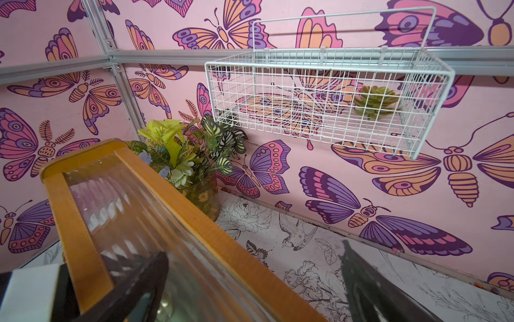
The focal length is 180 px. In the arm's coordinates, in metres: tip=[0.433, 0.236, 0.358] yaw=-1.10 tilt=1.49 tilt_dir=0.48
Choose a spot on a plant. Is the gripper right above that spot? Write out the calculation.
Plant: pixel (184, 158)
Where the gripper would land: (257, 311)
Error right in the image ≈ -0.171 m
Error up in the image ≈ 0.308 m
Image right, in the arm's axes = (cos(yaw), sin(yaw)) = (cos(-1.10), sin(-1.10)) = (0.454, -0.891)
Image up, in the arm's axes = (-sin(yaw), cos(yaw)) = (0.891, 0.454)
Move = error right · image right + error up · image up = -0.171 · (0.454, -0.891) + 0.308 · (0.891, 0.454) = (0.197, 0.292) m
New position = tip + move = (0.433, 0.236) + (0.197, 0.292) = (0.630, 0.528) m
Distance to move = √(0.197² + 0.292²) = 0.352 m
Lined up (within 0.02 m)? 0.352 ≥ 0.02, so no
